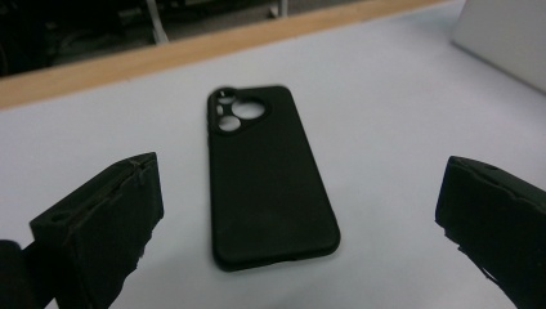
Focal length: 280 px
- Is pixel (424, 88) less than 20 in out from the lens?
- Yes.
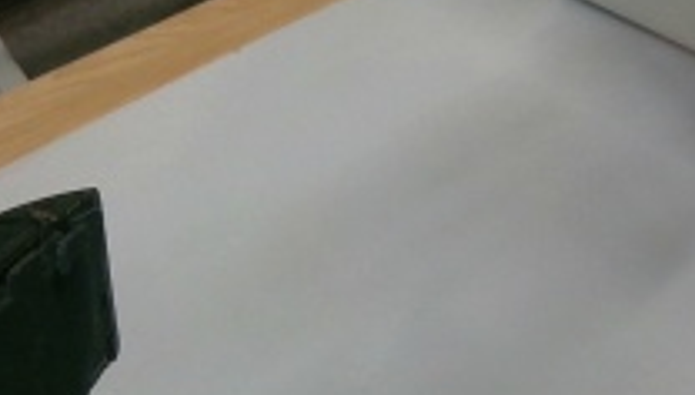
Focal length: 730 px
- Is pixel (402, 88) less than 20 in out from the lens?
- Yes.
